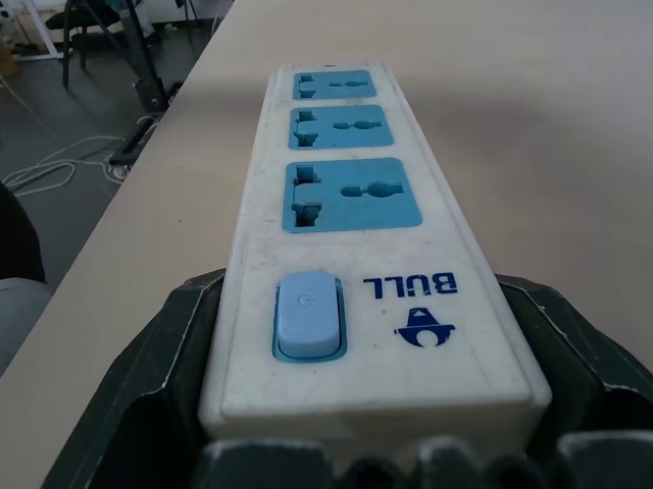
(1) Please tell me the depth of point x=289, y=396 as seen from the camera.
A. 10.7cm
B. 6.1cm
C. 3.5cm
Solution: B
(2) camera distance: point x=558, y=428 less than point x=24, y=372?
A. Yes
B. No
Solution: A
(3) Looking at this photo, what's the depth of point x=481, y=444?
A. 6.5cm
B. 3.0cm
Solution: A
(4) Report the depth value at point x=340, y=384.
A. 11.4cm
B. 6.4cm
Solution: B
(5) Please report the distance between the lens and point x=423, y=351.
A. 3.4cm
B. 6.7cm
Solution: B
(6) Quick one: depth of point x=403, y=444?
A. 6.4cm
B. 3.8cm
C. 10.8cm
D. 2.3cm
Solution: A
